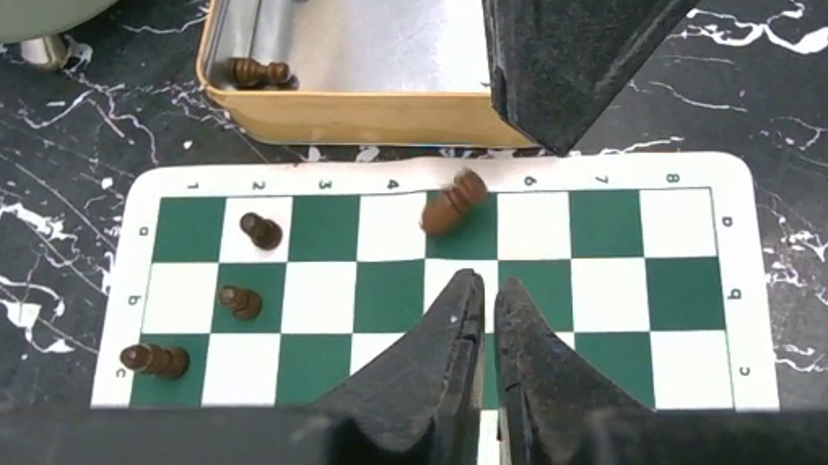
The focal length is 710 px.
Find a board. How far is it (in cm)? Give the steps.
Position in the image: (623, 230)
Edges: (111, 281), (765, 281)
Size in the image = 765 - 111 = 654 px
Actual size: about 33.7 cm
Depth = focal length * actual size / size in the image = 710 * 33.7 / 654 = 36.6 cm
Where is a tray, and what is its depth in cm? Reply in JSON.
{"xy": [379, 38], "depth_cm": 40.5}
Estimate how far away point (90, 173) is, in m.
0.392
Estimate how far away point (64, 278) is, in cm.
37.2
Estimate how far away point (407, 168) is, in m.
0.378
